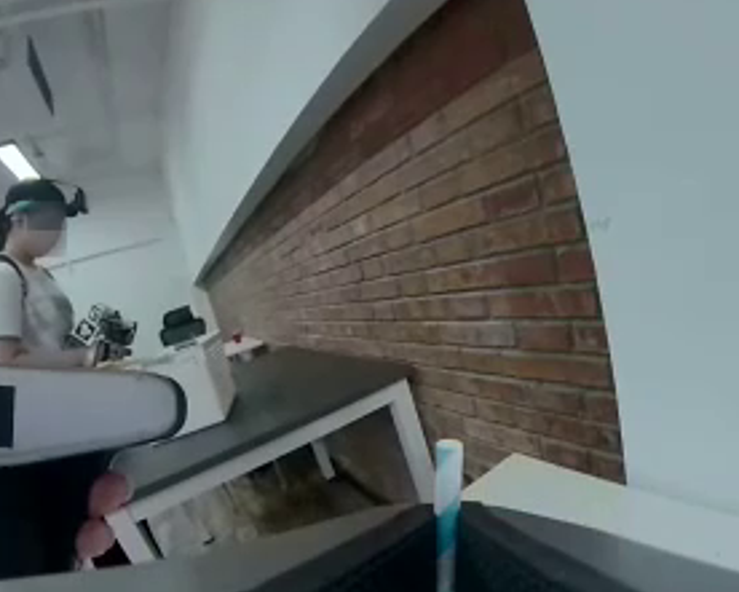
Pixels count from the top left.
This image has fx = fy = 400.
The point at <261, 515> vs the point at <515, 170>, which is nearer the lens? Answer: point at <515, 170>
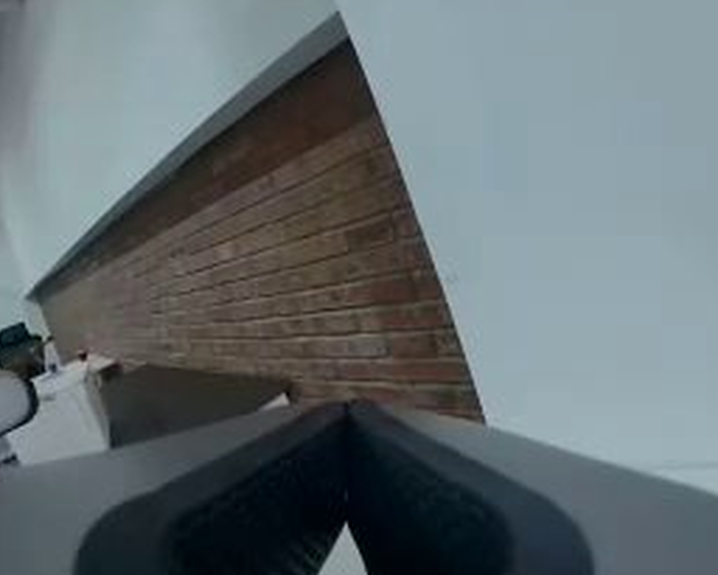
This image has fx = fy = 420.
The point at <680, 374> vs the point at <236, 99>, which is nearer the lens? Answer: point at <680, 374>
